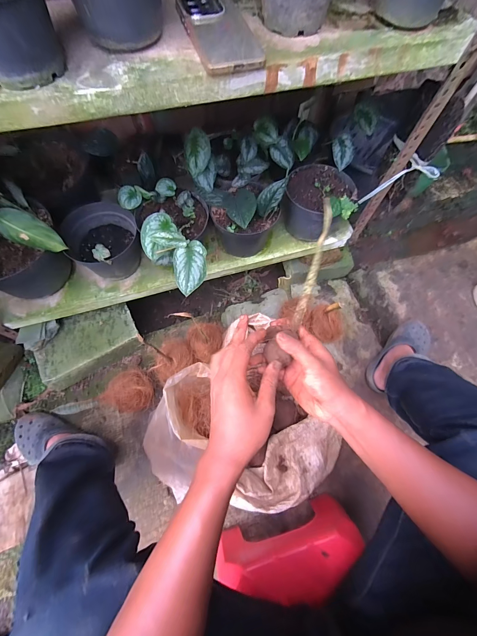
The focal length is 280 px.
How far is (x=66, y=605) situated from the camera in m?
0.266

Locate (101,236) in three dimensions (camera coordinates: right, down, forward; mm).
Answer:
(-350, -207, 705)

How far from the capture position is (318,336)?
31.95 inches

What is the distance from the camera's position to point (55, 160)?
70.6 centimetres

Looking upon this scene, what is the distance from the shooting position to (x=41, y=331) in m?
0.711

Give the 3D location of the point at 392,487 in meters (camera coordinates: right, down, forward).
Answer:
(0.188, 0.206, 0.337)

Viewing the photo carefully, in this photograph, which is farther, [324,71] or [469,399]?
[469,399]

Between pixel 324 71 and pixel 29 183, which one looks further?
pixel 29 183

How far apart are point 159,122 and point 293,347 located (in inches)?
33.35

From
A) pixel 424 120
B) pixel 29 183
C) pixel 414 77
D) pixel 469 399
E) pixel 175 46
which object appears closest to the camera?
pixel 175 46

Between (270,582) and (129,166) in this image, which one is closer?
(270,582)

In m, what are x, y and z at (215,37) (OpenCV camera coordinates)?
(-0.030, -0.354, 0.350)

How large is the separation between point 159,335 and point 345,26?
2.443ft

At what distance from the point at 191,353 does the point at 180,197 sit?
395 mm

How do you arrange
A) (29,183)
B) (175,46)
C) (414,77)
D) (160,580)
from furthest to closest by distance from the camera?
(414,77) > (29,183) > (175,46) > (160,580)

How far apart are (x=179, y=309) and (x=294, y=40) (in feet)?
2.534

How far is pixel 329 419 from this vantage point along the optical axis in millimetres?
366

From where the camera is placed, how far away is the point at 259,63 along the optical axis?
34.2 cm

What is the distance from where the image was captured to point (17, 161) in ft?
2.153

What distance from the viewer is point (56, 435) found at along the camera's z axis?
2.184ft

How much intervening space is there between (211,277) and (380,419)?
1.813ft

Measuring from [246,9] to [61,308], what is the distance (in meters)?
0.695

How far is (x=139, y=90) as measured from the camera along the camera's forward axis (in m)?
0.335
